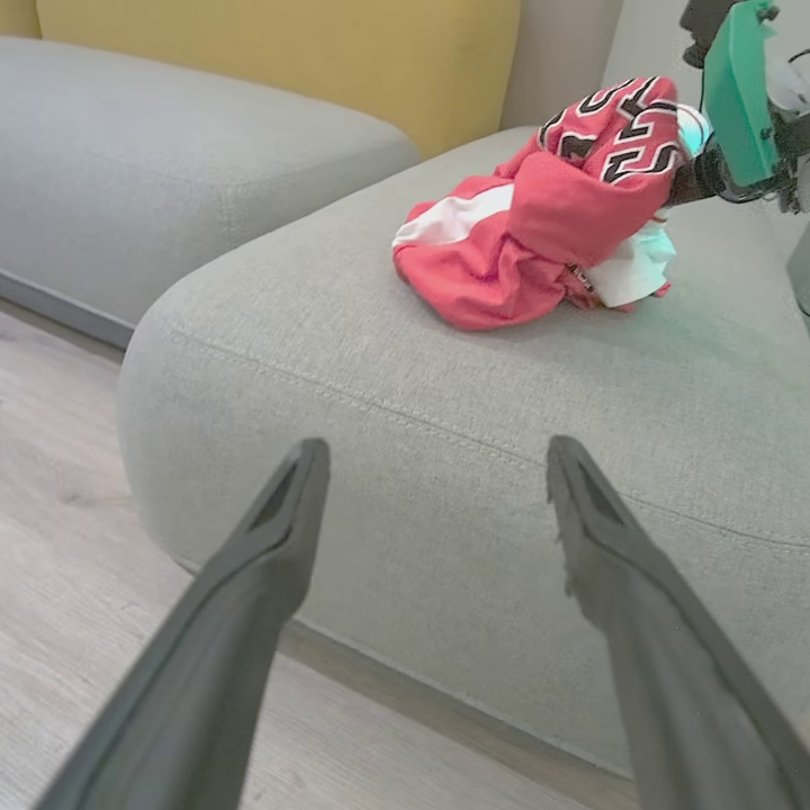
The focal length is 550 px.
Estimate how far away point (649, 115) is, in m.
0.327
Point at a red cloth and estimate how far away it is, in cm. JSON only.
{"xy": [487, 260], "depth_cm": 37.5}
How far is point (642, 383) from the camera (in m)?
0.371
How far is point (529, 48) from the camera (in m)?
1.159
